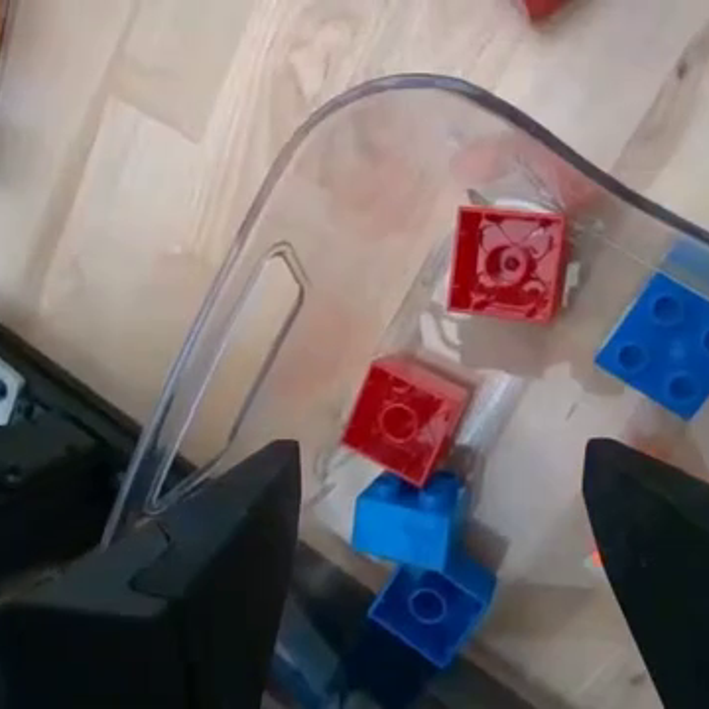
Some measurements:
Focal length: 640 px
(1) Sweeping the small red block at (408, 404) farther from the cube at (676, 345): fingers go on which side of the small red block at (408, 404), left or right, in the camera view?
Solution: right
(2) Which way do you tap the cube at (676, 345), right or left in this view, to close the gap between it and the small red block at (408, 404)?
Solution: left
